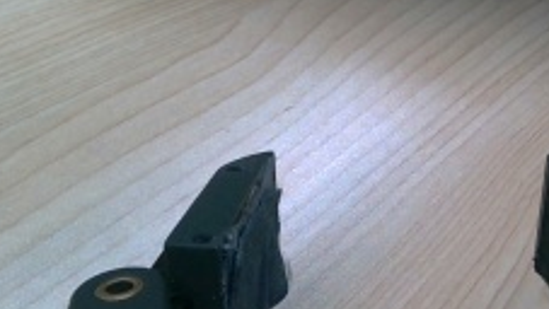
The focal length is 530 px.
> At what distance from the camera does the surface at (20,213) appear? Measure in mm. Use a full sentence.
From where the picture was taken, the surface at (20,213) is about 139 mm away.
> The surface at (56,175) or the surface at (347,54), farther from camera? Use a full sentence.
Comparing how far the surface at (56,175) and the surface at (347,54) are from the camera, the farther is the surface at (347,54).
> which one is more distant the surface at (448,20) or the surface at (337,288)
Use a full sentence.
Between the surface at (448,20) and the surface at (337,288), the greater distance from the camera belongs to the surface at (448,20).
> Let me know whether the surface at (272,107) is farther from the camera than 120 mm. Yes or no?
Yes.
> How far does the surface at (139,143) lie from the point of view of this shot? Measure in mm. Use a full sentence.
In camera coordinates, the surface at (139,143) has a depth of 152 mm.
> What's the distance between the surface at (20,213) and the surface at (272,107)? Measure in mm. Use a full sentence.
The direct distance between the surface at (20,213) and the surface at (272,107) works out to 72 mm.
